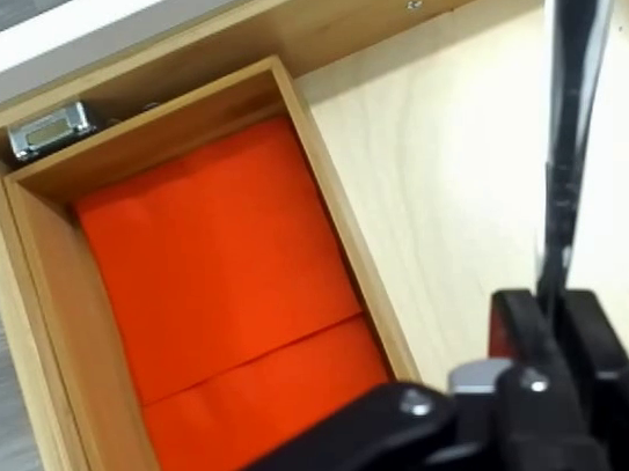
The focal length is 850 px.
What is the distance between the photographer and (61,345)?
422mm

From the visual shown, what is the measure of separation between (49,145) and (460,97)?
0.218m

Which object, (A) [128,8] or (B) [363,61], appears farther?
(B) [363,61]

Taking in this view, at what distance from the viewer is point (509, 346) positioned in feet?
0.473

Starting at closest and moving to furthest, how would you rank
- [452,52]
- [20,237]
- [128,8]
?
[128,8], [20,237], [452,52]

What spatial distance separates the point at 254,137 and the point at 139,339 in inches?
5.01

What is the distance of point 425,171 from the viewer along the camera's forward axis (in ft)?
1.539

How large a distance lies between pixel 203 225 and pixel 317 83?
105 millimetres

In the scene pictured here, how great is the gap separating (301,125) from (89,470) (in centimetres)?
19.2

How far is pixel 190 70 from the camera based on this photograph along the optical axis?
0.447 m

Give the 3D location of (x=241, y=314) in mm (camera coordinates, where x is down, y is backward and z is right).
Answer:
(42, -458, -38)

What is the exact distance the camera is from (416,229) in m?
0.463

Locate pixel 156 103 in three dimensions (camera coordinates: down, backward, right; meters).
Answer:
(-0.069, -0.461, -0.082)

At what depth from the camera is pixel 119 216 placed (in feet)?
1.592

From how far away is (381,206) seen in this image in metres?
0.470

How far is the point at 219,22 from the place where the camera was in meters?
0.426

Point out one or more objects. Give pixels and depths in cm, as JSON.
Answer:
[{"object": "open drawer", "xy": [448, 137], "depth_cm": 47.0}]

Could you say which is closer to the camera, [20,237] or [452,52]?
[20,237]
